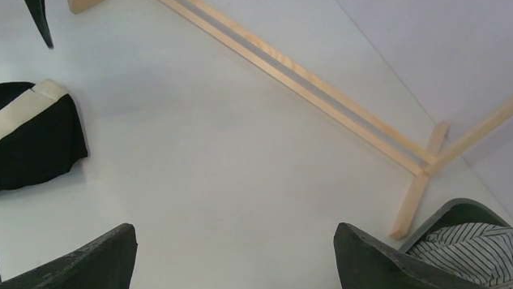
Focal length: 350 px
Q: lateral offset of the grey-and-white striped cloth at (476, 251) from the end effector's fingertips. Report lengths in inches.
10.5 in to the right
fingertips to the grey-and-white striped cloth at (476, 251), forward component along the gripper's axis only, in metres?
0.110 m
